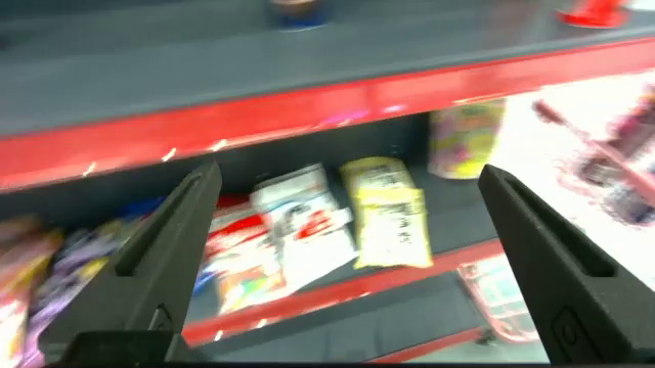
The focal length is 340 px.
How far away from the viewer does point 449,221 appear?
0.724m

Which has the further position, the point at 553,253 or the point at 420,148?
the point at 420,148

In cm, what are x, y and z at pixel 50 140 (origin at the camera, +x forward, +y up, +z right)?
(28.2, 4.4, -23.2)

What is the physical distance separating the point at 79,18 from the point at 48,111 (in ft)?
0.829

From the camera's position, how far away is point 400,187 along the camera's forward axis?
75.9 centimetres

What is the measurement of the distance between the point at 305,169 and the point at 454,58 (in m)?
0.491

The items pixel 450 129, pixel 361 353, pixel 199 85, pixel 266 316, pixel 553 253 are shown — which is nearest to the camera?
pixel 553 253

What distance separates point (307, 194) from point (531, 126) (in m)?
0.530

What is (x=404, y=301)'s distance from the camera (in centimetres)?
100.7

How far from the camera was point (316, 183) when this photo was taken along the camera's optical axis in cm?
72.4

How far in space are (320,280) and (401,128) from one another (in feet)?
1.335

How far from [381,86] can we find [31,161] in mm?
317

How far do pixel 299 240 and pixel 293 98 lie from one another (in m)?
0.379

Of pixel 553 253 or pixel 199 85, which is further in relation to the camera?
pixel 199 85

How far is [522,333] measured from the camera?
0.945 meters

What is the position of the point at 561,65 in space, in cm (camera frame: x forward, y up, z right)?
(37.2, 14.1, 26.3)

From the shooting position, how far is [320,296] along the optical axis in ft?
2.063

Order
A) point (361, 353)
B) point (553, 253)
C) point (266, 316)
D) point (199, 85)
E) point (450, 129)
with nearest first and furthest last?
1. point (553, 253)
2. point (199, 85)
3. point (266, 316)
4. point (450, 129)
5. point (361, 353)

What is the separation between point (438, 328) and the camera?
95.9 centimetres

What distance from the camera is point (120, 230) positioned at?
673 mm

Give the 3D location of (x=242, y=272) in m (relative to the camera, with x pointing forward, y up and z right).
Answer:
(0.619, -0.149, -0.154)

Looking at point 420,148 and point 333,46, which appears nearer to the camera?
point 333,46

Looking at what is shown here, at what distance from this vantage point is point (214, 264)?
2.058 feet
